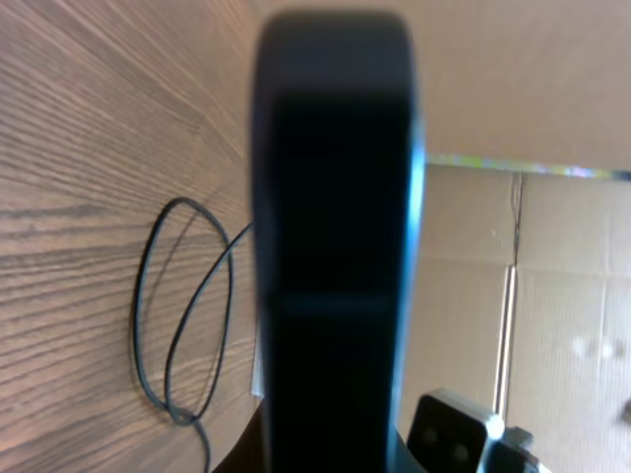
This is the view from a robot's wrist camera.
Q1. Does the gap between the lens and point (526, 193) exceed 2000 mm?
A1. No

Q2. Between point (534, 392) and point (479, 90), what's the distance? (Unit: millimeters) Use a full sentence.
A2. Point (534, 392) and point (479, 90) sit about 669 mm from each other.

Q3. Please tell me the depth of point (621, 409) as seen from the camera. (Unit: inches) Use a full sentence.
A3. Point (621, 409) is at a depth of 34.3 in.

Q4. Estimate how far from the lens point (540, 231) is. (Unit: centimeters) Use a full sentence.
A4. Looking through the camera, point (540, 231) is about 94.1 cm away.

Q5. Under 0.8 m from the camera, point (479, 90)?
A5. Yes

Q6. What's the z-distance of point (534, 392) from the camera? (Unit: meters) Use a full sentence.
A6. Point (534, 392) is at a depth of 0.909 m.

